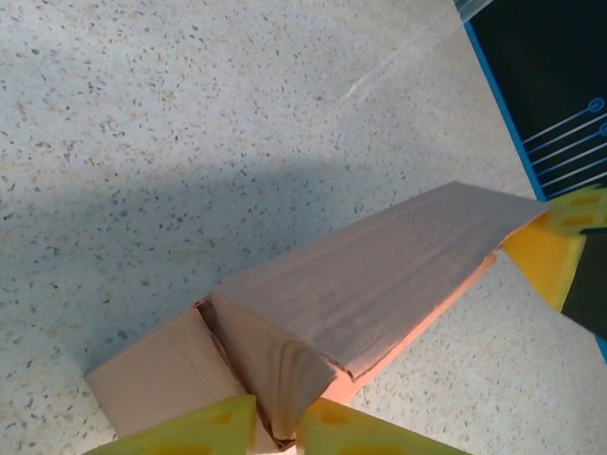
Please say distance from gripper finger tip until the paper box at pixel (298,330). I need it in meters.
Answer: 0.021m
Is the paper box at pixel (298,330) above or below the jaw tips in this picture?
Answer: above
